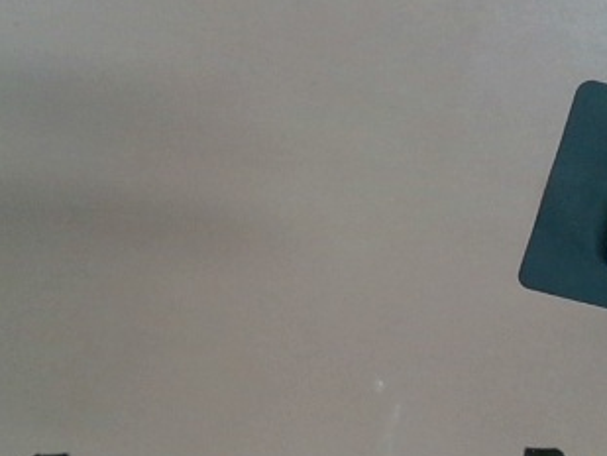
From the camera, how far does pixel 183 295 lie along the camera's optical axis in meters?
0.594

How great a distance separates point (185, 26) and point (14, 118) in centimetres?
14.5

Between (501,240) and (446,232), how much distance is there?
42 mm

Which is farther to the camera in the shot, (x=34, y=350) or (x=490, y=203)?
(x=34, y=350)

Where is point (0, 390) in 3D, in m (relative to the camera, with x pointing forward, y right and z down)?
(0.627, -0.239, 0.127)

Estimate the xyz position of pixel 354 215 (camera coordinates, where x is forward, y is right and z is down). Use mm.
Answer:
(568, 39, -10)

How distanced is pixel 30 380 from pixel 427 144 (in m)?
0.362

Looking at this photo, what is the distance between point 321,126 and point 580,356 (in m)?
0.270

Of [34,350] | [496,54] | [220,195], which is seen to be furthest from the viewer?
[34,350]

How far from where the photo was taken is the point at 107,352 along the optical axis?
61.2 centimetres

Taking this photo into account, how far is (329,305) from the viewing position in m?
0.589

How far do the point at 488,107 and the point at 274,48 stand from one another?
0.159 metres

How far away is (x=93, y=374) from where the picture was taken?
618mm

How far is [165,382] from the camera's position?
2.020 ft

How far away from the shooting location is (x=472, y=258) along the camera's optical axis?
571 millimetres

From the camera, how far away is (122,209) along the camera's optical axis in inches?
22.76

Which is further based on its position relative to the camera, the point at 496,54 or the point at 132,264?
the point at 132,264

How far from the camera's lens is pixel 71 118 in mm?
562

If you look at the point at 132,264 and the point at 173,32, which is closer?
the point at 173,32

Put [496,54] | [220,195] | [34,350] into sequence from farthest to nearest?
[34,350], [220,195], [496,54]

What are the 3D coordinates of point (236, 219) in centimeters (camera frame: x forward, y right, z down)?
(57.5, -4.9, -0.8)

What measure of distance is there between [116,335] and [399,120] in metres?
0.274

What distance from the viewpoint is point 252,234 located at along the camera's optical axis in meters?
0.577
